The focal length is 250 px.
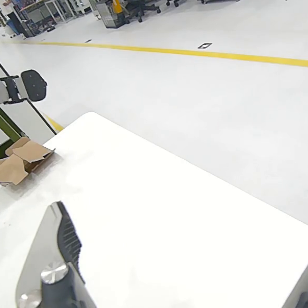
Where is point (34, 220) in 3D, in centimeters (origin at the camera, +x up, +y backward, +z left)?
(-13.8, -55.3, 24.7)

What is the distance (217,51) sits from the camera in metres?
2.300

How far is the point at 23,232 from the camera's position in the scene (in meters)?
0.542

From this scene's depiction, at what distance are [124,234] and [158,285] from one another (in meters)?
0.120

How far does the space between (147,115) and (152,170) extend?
1.437 meters

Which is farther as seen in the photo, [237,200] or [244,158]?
[244,158]

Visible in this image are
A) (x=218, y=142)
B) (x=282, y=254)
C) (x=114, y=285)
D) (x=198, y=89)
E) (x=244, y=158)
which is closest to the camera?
(x=282, y=254)

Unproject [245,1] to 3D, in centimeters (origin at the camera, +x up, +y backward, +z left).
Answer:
(196.9, -316.2, -114.8)

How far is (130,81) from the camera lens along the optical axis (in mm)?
2413

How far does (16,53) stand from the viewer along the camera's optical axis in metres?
3.807

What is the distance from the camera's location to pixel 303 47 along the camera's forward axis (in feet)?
6.134

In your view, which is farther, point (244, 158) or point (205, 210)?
point (244, 158)

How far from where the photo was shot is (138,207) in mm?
462

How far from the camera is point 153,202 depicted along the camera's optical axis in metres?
0.456

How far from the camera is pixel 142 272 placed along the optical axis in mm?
365

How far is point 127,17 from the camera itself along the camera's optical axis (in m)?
3.332

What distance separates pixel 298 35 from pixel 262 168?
1607mm

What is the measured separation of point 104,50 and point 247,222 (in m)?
3.009

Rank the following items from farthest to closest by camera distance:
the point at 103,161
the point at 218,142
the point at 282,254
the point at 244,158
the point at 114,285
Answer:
the point at 218,142, the point at 244,158, the point at 103,161, the point at 114,285, the point at 282,254

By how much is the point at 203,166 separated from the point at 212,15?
251.5 cm

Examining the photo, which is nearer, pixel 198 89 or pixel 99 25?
pixel 198 89

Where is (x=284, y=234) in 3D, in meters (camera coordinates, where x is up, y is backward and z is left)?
(-0.108, -0.307, -0.178)

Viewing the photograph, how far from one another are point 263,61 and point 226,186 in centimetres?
186.0
